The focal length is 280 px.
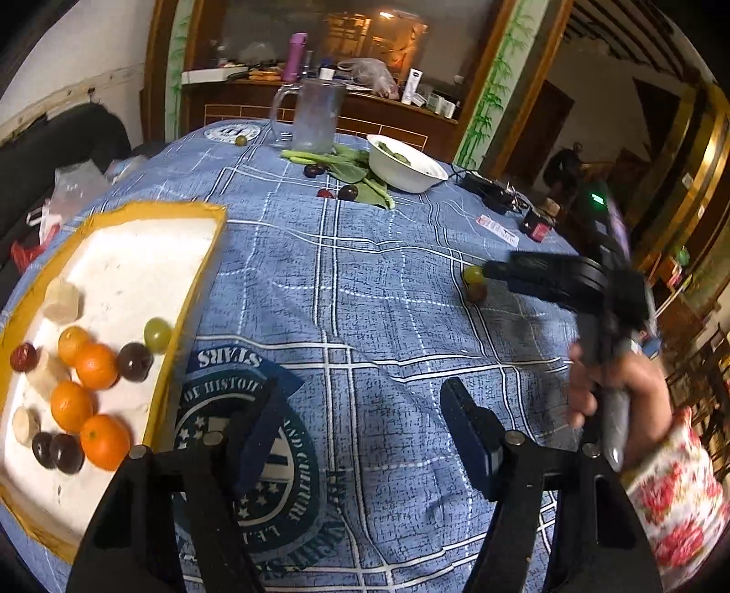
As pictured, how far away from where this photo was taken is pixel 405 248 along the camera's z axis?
0.314 metres

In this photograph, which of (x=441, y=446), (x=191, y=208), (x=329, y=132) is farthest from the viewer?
(x=329, y=132)

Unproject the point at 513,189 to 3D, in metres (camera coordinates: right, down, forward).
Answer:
(0.318, -0.247, 0.496)

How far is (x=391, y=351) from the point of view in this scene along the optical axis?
220 mm

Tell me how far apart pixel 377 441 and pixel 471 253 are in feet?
0.929

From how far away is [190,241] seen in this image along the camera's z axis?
23.6cm

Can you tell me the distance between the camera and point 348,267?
0.270 meters

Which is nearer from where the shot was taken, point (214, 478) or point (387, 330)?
point (214, 478)

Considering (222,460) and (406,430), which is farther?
(406,430)

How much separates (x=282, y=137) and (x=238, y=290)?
1.139 ft

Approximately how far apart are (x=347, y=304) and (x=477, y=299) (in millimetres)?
147

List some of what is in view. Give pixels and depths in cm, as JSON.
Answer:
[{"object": "yellow-rimmed white tray", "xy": [191, 292], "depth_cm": 15.5}, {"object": "green grape", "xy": [157, 334], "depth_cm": 15.5}]

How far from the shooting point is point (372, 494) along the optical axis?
0.469 feet

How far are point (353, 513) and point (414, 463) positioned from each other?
0.052m

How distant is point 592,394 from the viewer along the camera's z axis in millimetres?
145

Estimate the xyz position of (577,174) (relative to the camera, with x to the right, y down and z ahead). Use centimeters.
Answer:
(238.8, -147.6, 218.6)

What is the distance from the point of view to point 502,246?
1.333ft

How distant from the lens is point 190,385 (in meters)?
0.159
